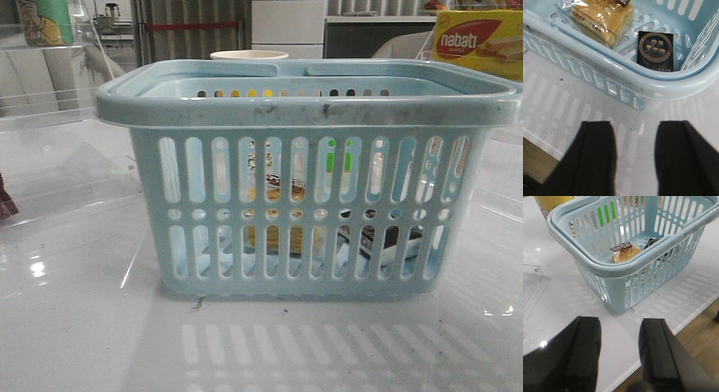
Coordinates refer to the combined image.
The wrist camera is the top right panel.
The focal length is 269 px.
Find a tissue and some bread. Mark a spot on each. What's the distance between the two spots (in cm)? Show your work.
Tissue: at (656, 50), depth ≈ 39.6 cm
Bread: at (599, 12), depth ≈ 39.9 cm
Difference across the image ≈ 10.0 cm
Depth difference = 39.9 − 39.6 = 0.3 cm
Straight-line distance = √(difference across the image² + depth difference²) = √(10.0² + 0.3²) = 10.0 cm
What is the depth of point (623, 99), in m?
0.368
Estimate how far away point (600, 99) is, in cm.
39.6
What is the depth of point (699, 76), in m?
0.211
